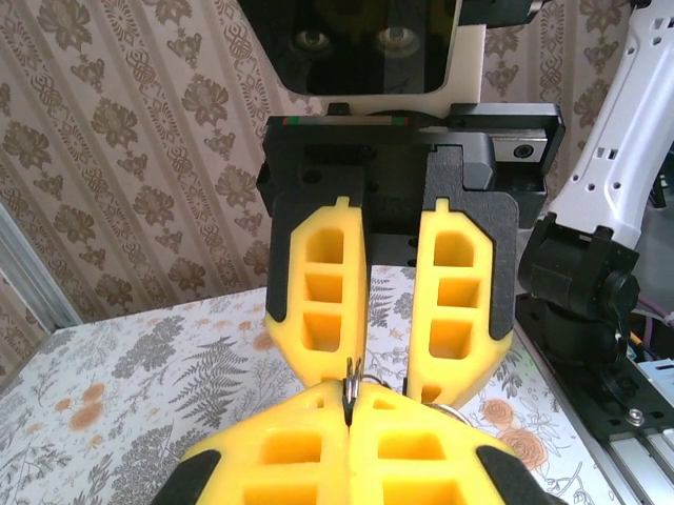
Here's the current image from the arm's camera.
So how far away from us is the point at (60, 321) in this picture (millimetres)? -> 738 mm.
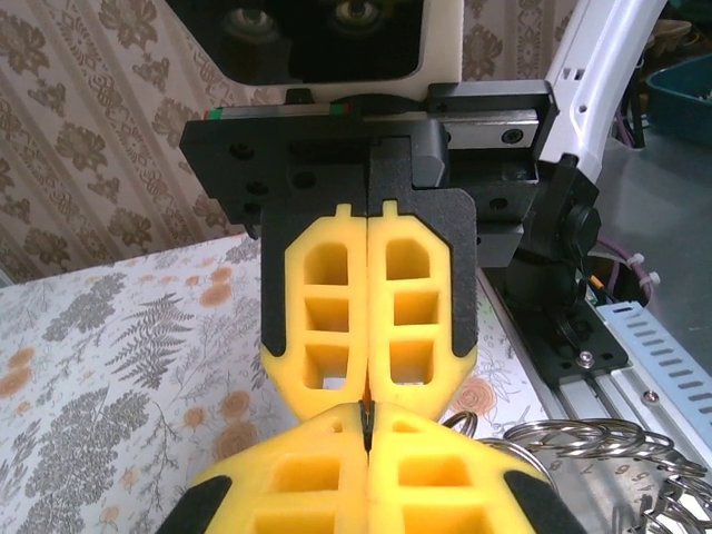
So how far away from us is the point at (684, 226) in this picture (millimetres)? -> 470 mm.
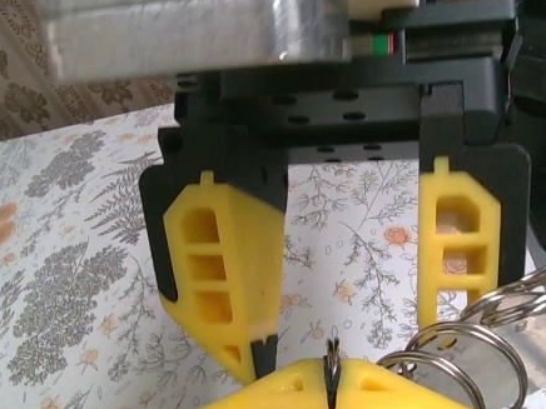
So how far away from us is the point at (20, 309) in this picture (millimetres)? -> 473 mm.
